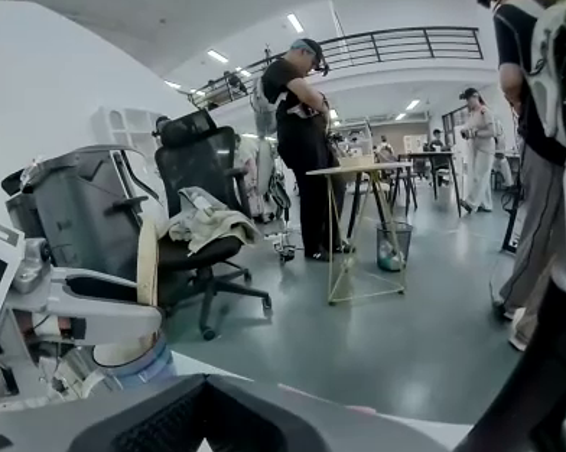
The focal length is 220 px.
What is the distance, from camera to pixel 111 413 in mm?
41

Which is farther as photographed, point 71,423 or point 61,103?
point 61,103

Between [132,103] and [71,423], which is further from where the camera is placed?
[132,103]

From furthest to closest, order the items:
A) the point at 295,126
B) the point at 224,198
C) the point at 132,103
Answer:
1. the point at 132,103
2. the point at 295,126
3. the point at 224,198

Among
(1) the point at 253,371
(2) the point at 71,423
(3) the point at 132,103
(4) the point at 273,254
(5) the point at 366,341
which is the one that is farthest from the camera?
(3) the point at 132,103

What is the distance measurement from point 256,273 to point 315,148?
36.72 inches

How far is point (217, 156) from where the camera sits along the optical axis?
1.226 meters

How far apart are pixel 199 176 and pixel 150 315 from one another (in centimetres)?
119.4

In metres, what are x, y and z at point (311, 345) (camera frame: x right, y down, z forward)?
(0.142, 0.494, 0.861)

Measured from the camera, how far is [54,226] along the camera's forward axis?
72.8 cm

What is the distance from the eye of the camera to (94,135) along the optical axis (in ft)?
6.191

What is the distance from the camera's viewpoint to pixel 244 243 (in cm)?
94.6

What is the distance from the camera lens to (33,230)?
90.9cm

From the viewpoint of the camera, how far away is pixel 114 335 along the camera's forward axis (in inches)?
4.87

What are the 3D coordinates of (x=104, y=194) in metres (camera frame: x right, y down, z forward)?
(-0.867, -0.203, 0.868)

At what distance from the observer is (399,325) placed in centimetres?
94.2

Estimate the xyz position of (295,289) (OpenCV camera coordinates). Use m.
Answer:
(0.084, 0.379, 1.318)

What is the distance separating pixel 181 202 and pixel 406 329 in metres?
1.326

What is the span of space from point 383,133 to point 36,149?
7318 millimetres

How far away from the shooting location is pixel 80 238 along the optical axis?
2.483ft

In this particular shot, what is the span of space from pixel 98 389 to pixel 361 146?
5.498 m

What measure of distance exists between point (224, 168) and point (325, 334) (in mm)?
1004

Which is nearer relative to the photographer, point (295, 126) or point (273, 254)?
point (295, 126)
